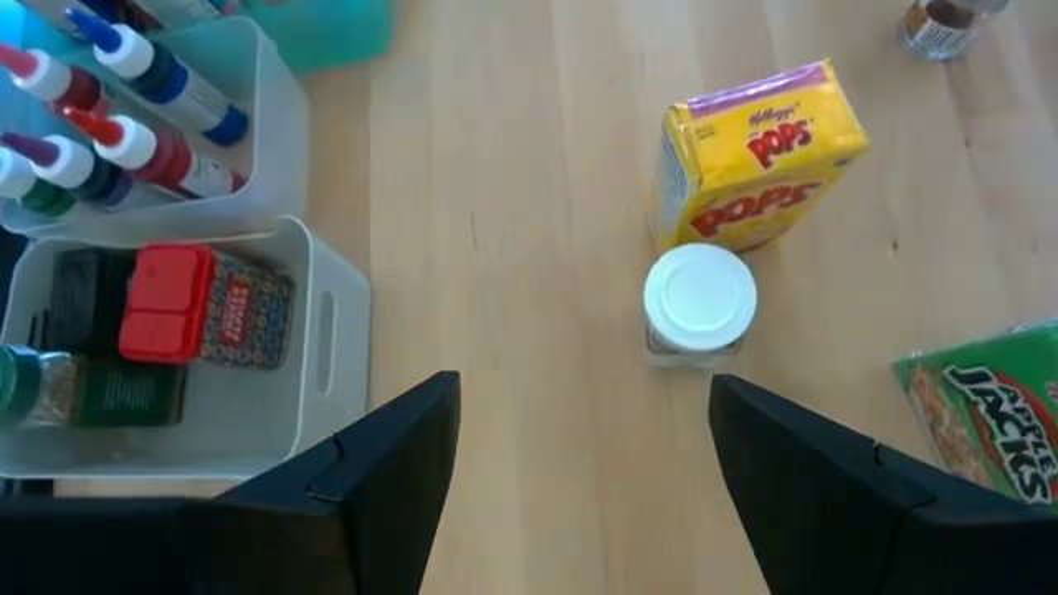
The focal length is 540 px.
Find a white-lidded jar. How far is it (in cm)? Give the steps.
Position in the image: (700, 288)
Edges: (643, 305), (756, 305)
Size in pixels = 756 − 643 = 113 px
Actual size ≈ 4.4 cm
Depth = focal length × actual size ÷ size in pixels = 540 × 4.4 ÷ 113 = 21.0 cm
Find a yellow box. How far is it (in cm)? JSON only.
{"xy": [762, 141], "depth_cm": 20.6}
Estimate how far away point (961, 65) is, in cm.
32.4
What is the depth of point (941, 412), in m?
0.263
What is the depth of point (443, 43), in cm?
39.2
